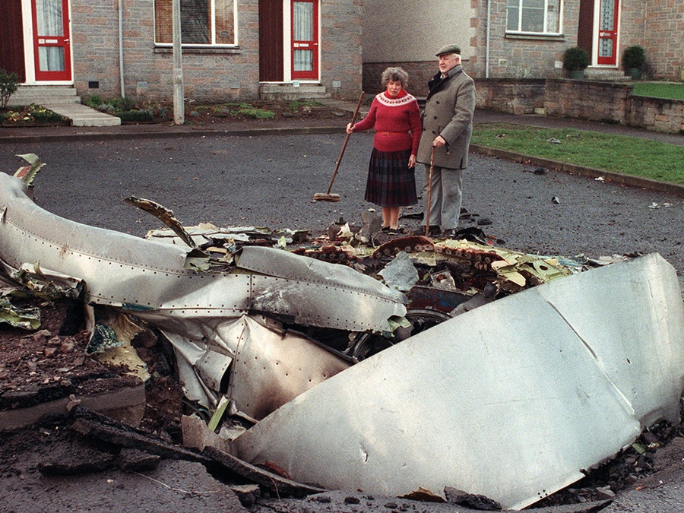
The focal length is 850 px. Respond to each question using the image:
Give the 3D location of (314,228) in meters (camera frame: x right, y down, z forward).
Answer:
(-0.31, -0.31, 9.45)

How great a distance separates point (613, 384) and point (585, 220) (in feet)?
20.8

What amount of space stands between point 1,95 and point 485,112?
12.7 m

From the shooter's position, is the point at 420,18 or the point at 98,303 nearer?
the point at 98,303

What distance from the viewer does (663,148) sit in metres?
16.7

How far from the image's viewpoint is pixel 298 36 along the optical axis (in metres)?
24.7

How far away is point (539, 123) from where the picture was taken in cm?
2161

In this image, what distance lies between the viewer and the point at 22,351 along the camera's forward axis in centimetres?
443

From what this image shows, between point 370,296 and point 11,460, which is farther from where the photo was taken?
point 370,296

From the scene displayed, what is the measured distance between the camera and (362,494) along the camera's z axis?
368 cm

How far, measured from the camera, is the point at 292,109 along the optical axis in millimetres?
21997

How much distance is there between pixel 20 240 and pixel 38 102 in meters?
16.7

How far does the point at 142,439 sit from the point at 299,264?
4.26 feet

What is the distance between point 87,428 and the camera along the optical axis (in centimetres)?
375

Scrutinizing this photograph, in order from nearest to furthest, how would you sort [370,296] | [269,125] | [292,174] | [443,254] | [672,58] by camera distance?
[370,296]
[443,254]
[292,174]
[269,125]
[672,58]

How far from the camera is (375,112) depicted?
9.19 meters

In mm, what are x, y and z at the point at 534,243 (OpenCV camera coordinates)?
(2047, -137, 8998)

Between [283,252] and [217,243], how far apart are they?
2.15 meters

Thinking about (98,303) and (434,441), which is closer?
(434,441)

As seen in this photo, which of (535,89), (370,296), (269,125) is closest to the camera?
(370,296)

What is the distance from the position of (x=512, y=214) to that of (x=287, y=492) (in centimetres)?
755

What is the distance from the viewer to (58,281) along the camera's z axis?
481 centimetres

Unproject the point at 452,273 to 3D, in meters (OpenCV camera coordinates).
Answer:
(0.82, 0.13, 6.27)
